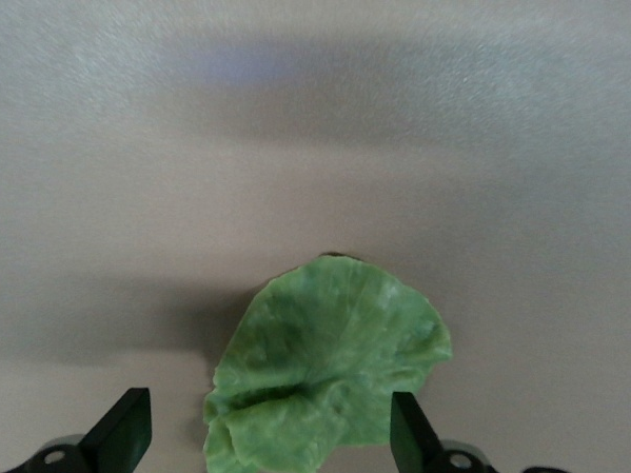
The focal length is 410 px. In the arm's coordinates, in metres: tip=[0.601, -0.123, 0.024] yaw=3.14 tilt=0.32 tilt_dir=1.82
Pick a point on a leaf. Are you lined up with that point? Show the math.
Leaf: pixel (326, 358)
Where the gripper would land: (270, 374)
Error right in the picture ≈ 0.026 m
Error up in the picture ≈ 0.007 m
Picture right, in the arm's axes = (cos(yaw), sin(yaw)) = (cos(3.14), sin(3.14)) = (-1.000, 0.002)
Picture up, in the arm's axes = (-sin(yaw), cos(yaw)) = (-0.002, -1.000)
Move = error right × picture right + error up × picture up = 0.026 × (-1.000, 0.002) + 0.007 × (-0.002, -1.000) = (-0.026, -0.007) m
Target = tip + move = (0.601, -0.123) + (-0.026, -0.007) = (0.575, -0.130) m
Distance to move = √((-0.026)² + (-0.007)²) = 0.027 m
Lined up (within 0.02 m)? 0.027 ≥ 0.02, so no
